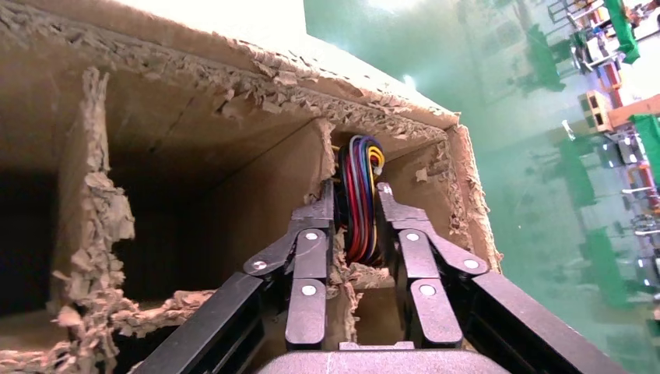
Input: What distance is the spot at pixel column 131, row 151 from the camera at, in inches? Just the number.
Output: 6.8
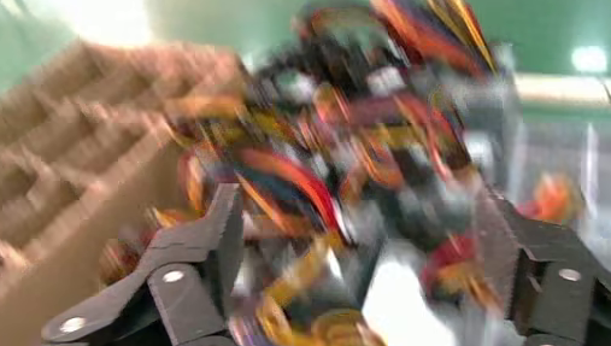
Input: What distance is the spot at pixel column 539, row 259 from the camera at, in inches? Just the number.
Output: 4.4
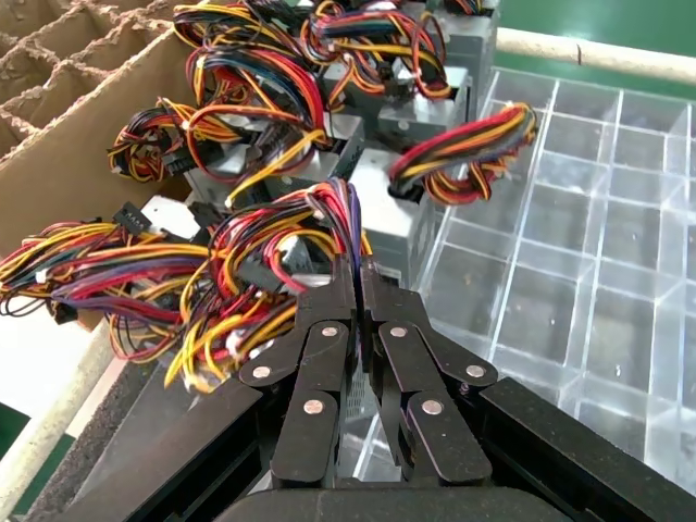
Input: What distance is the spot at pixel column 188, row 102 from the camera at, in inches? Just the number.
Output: 19.9
